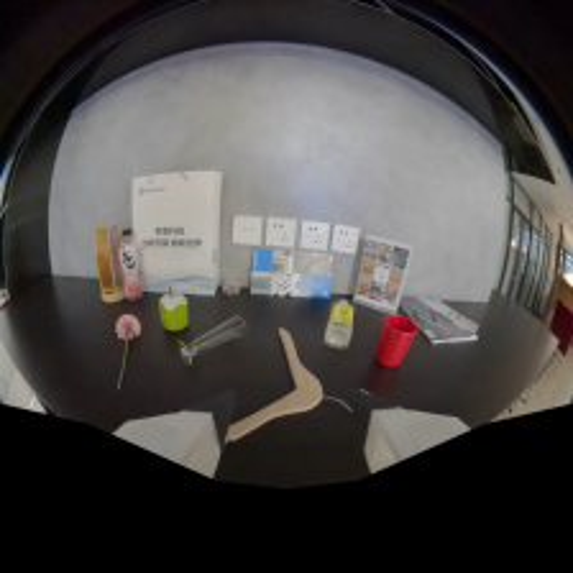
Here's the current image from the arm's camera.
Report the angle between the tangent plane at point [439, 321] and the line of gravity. 89°
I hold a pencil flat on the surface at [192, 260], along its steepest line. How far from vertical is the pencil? 3°
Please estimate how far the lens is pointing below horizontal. 22°
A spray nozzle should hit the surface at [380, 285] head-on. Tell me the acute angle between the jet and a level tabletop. 3°
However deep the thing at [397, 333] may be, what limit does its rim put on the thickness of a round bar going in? 0.058 metres
